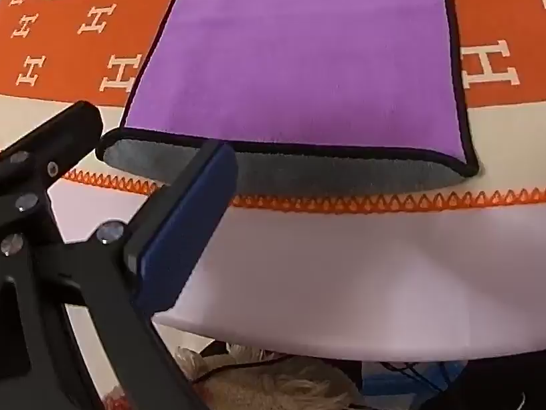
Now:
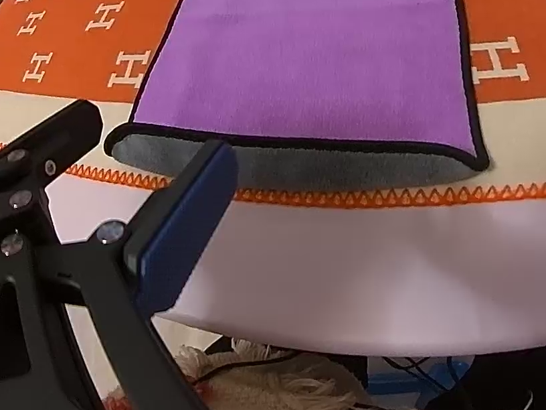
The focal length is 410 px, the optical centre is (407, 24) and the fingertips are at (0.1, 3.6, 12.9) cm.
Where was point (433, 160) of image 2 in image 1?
[422, 166]
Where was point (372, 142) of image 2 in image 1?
[362, 148]
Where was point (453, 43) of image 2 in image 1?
[444, 47]
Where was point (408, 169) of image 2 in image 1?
[397, 175]
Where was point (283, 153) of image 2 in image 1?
[274, 159]
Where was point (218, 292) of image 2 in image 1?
[213, 296]
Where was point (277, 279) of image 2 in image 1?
[271, 284]
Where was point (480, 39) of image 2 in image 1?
[471, 42]
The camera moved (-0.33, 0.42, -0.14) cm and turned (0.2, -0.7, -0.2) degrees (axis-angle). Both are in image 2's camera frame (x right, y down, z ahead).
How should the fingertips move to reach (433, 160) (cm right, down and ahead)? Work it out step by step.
Same point in image 1: (422, 166)
Lens distortion: small
Without the rotation = (422, 166) rotated by (-0.2, 0.7, 0.2) degrees = (427, 168)
Parallax in y = 168 − 160 = 8 px, too small to triangulate
Estimated depth ≈ 24.3 cm
Right of the camera ≈ 1.6 cm
Down from the camera ≈ 8.4 cm
Offset = (right, down, depth) − fingertips = (1.6, 8.4, 24.3) − (0.1, 3.6, 12.9) = (1.5, 4.8, 11.4) cm
Would the fingertips close on that exact spot? no
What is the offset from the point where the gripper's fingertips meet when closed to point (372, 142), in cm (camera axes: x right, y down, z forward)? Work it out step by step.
Same point in image 1: (362, 148)
Lens distortion: small
Without the rotation = (362, 148) rotated by (-0.2, 0.7, 0.2) degrees = (367, 149)
Parallax in y = 149 − 142 = 7 px, too small to triangulate
Estimated depth ≈ 25.3 cm
Right of the camera ≈ -2.2 cm
Down from the camera ≈ 7.5 cm
Offset = (right, down, depth) − fingertips = (-2.2, 7.5, 25.3) − (0.1, 3.6, 12.9) = (-2.3, 3.9, 12.4) cm
Would the fingertips close on that exact spot? no
